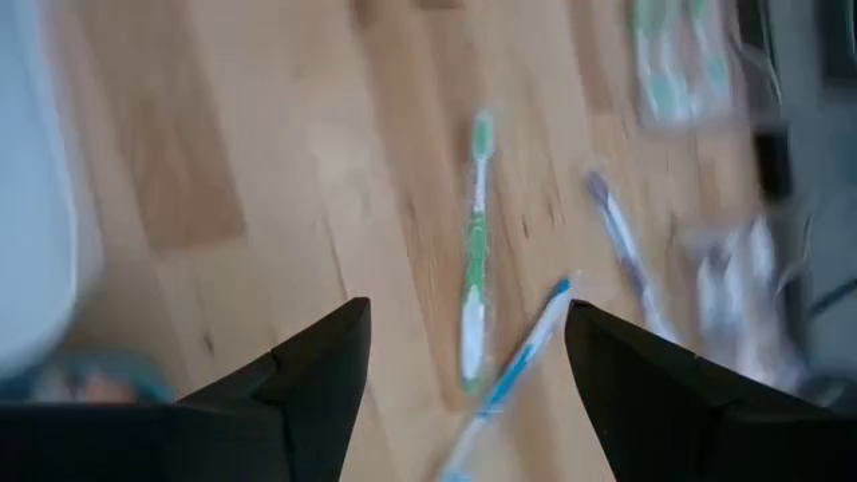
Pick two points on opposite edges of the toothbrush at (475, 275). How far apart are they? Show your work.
Actual size ≈ 18.9 cm
Edge pixels: (469, 391), (484, 112)
Apparent size = sqrt((484 - 469)^2 + (391 - 112)^2) = 279 px
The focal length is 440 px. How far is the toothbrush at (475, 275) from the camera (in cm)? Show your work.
Distance from the camera = focal length * actual size / apparent size = 440 * 18.9 / 279 = 29.8 cm
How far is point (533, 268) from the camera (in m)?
0.315
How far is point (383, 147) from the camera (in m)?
0.266
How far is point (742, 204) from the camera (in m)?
0.425
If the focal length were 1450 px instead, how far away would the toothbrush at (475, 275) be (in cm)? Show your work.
Distance from the camera = focal length * actual size / apparent size = 1450 * 18.9 / 279 = 98.2 cm
